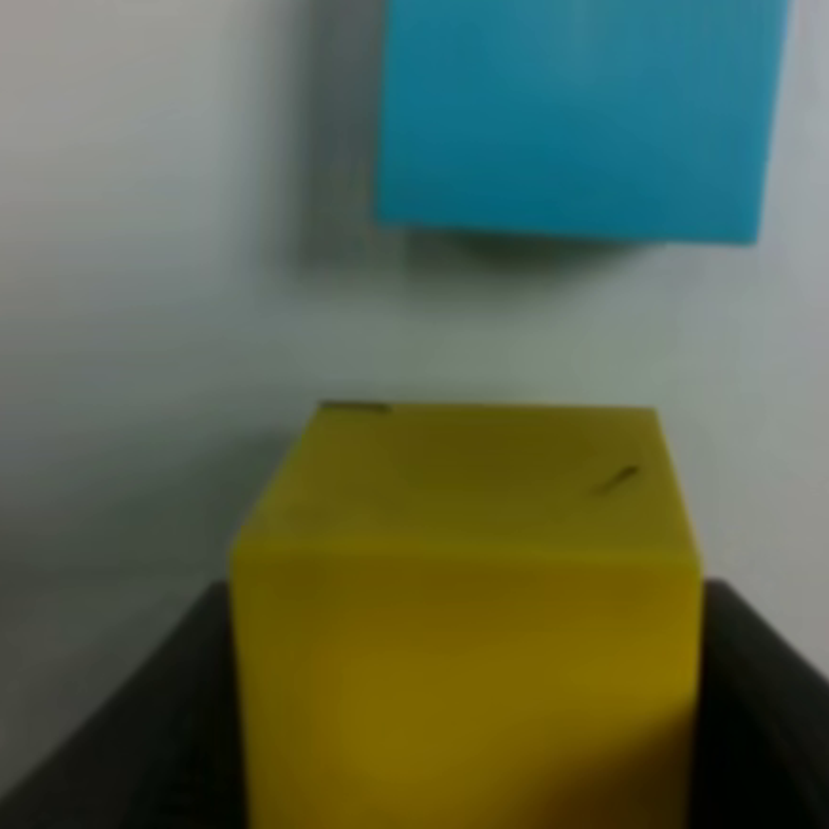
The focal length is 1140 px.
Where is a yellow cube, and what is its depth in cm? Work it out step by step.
Location: (467, 581)
Opposite edges: (236, 616), (699, 616)
Size in the image = 699 − 236 = 463 px
Actual size ≈ 3.9 cm
Depth = focal length × actual size ÷ size in the image = 1140 × 3.9 ÷ 463 = 9.6 cm
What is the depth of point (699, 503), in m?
0.169
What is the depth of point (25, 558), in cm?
17.3
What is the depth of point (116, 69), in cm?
15.9
